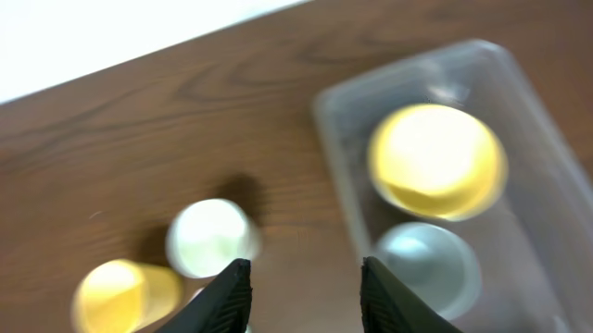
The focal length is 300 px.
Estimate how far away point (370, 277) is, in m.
0.082
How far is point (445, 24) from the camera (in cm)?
41.0
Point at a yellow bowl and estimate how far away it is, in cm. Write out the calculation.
Location: (437, 157)
Endpoints: (430, 217), (445, 107)
Size in pixels = √((445 − 430)² + (217 − 107)²) = 111 px
Actual size ≈ 11.6 cm
Depth = focal length × actual size / size in pixels = 300 × 11.6 / 111 = 31.4 cm
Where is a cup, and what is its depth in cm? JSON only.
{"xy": [427, 255], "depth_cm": 33.0}
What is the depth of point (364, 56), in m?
0.418
